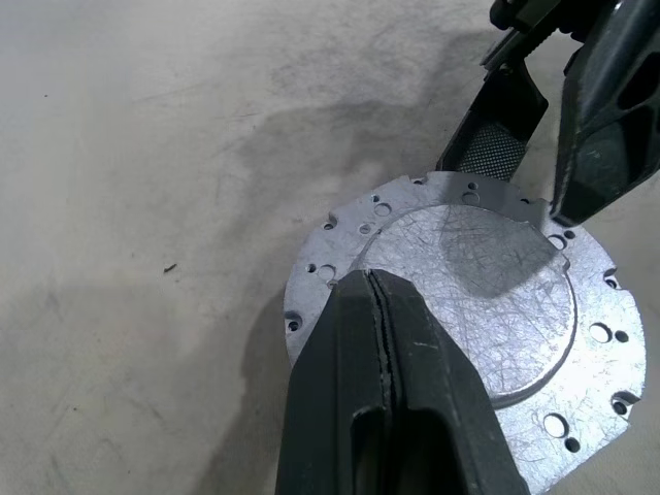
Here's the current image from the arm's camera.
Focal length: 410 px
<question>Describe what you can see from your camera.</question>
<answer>A round, silver metal plate with holes and notches around its rim lies on a pale, scuffed surface. Its raised middle is covered in fine scratches. Black gripper parts reach into view from the bottom and the upper right, casting shadows.</answer>
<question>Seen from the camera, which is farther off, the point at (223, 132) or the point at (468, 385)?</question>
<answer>point at (223, 132)</answer>
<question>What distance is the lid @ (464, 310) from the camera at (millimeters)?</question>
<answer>105</answer>
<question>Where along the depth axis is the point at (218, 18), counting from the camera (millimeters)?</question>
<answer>236</answer>
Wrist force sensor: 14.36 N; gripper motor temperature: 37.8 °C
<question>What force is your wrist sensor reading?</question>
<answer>14.36 N</answer>
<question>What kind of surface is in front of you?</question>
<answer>It is a plain, pale grey-beige surface with some scuffs and smudges.</answer>
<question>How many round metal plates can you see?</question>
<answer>There is one round metal plate.</answer>
